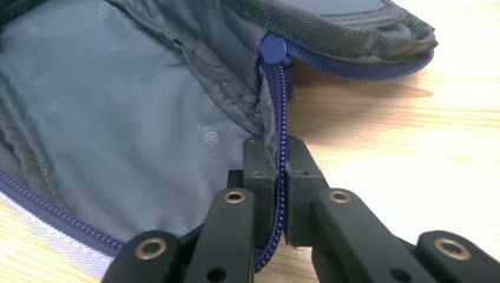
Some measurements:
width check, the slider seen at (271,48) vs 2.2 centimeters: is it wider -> No
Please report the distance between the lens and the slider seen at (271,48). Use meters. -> Approximately 0.093 meters
